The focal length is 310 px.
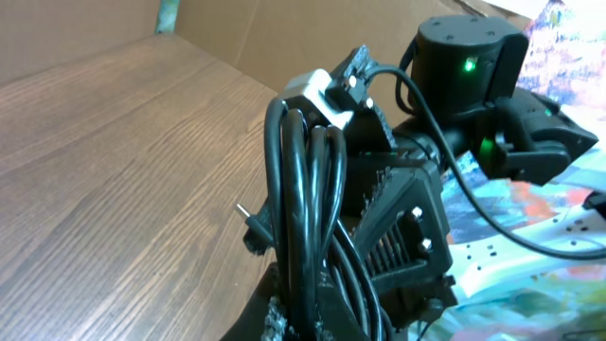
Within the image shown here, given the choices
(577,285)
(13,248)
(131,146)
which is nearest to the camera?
(13,248)

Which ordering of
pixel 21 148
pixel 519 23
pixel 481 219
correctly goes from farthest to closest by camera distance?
pixel 481 219, pixel 519 23, pixel 21 148

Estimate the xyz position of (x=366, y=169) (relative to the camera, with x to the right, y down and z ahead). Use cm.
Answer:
(4.1, -0.1, 20.2)

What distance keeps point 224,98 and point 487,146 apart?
672 mm

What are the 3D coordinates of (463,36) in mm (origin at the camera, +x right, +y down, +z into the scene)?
(108, -91, 207)

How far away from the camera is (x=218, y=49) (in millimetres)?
918

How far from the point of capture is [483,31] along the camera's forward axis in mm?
211

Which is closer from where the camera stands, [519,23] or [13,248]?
[13,248]

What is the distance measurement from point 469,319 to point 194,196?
136.5cm

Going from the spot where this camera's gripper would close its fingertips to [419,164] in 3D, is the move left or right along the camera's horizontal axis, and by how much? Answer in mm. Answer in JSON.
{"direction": "right", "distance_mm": 65}

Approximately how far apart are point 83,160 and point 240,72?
1.779 ft

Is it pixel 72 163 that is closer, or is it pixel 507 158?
pixel 507 158

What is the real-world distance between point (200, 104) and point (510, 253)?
0.672 meters

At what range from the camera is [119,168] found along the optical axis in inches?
20.23

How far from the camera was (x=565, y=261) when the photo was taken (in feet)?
1.258

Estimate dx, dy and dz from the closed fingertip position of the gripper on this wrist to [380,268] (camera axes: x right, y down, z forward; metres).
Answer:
(0.043, 0.020, 0.076)

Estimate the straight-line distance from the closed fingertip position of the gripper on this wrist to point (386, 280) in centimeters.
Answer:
9.0

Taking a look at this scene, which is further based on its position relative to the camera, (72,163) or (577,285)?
(577,285)

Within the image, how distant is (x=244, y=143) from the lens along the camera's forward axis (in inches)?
27.84

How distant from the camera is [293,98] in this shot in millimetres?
196

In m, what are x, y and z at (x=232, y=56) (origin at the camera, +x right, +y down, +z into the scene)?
(-0.215, -0.343, 0.918)

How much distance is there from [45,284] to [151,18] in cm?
70.7

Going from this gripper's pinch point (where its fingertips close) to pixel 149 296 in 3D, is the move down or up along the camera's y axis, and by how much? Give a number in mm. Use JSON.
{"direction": "down", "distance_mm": 131}

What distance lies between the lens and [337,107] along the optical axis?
0.198m

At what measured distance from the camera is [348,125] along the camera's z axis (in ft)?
0.693

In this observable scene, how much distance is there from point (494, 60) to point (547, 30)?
0.721 m

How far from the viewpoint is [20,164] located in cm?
44.5
